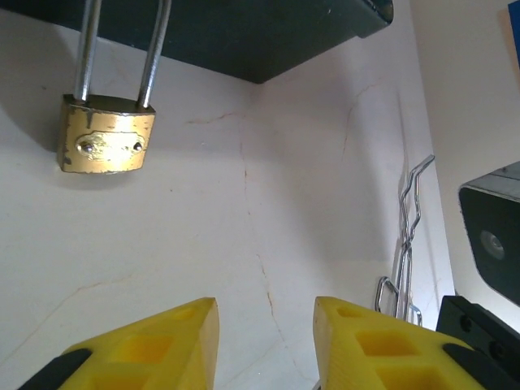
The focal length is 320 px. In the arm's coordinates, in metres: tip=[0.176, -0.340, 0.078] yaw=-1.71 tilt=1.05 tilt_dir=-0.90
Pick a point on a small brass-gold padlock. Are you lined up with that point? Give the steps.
Small brass-gold padlock: at (106, 135)
Where the gripper would land if lowered vertically: (150, 301)
Offset right in the image ≈ -0.033 m
Offset up in the image ≈ 0.058 m
Image right, in the arm's axes = (cos(yaw), sin(yaw)) = (cos(-1.71), sin(-1.71)) = (-0.139, -0.990)
Image up, in the arm's axes = (-sin(yaw), cos(yaw)) = (0.990, -0.139)
Move = offset right * image right + offset up * image up = -0.033 * (-0.139, -0.990) + 0.058 * (0.990, -0.139) = (0.062, 0.025) m
Target = tip + move = (0.176, -0.340) + (0.062, 0.025) = (0.238, -0.315) m
Distance to move = sqrt(0.062^2 + 0.025^2) = 0.067 m
Lined up (within 0.02 m)? 0.067 >= 0.02, so no
